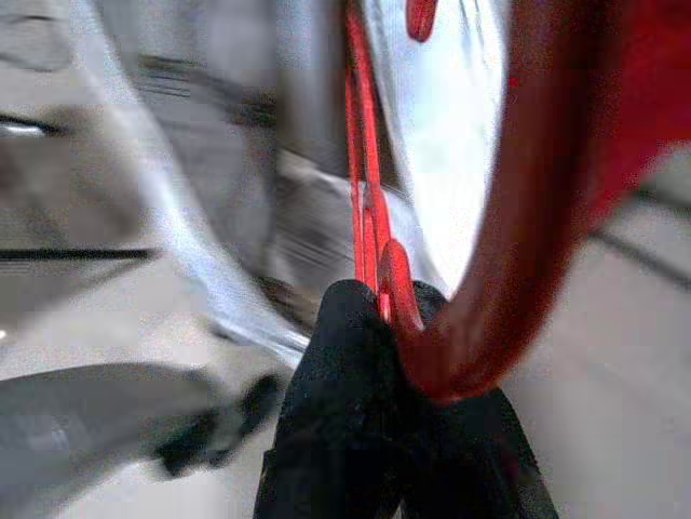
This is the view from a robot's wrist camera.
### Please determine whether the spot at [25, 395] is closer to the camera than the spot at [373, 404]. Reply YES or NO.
NO

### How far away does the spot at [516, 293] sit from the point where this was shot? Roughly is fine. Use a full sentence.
Seen from the camera, the spot at [516, 293] lies at a depth of 3 in.

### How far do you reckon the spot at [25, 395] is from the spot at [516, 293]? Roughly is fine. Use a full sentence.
The 3D distance between the spot at [25, 395] and the spot at [516, 293] comes to 14 in.

